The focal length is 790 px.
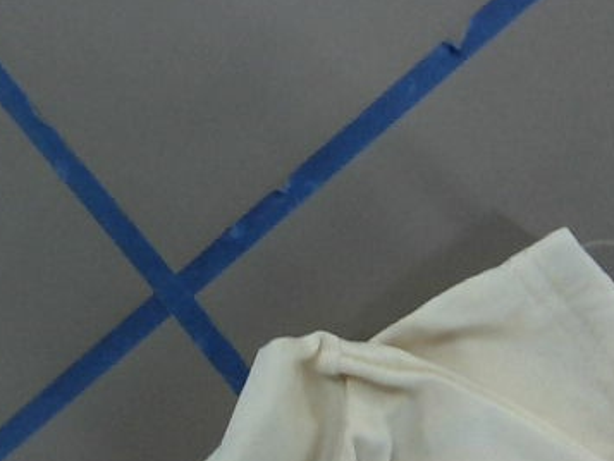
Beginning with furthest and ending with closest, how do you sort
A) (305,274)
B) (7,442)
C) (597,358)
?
(7,442) > (305,274) > (597,358)

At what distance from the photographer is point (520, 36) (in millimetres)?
258

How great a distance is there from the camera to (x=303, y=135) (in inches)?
10.68

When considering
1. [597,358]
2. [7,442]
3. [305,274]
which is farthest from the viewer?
[7,442]

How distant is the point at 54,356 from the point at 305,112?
0.13 metres

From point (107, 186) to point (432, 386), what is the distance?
13.2 centimetres

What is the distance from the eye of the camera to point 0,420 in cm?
29.4

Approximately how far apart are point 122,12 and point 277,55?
2.38 inches

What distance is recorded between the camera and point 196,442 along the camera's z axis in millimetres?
281

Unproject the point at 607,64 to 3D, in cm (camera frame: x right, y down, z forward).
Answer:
(9.4, -5.2, 25.4)

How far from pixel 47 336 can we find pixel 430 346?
0.14 metres

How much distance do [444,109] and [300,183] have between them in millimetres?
54

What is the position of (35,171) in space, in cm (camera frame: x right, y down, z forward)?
(-10.1, -2.2, 28.8)

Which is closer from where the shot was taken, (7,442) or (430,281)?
(430,281)

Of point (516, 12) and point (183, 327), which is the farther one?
point (183, 327)

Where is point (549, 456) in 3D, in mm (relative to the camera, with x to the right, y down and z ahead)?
(72, 67, 247)

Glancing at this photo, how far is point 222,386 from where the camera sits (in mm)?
279

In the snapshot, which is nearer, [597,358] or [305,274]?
[597,358]

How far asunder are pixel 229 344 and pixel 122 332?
0.04 m

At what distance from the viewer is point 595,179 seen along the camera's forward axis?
253mm

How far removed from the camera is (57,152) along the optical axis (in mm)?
287

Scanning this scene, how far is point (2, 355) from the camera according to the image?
29.3 cm

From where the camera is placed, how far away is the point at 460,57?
26.2 centimetres
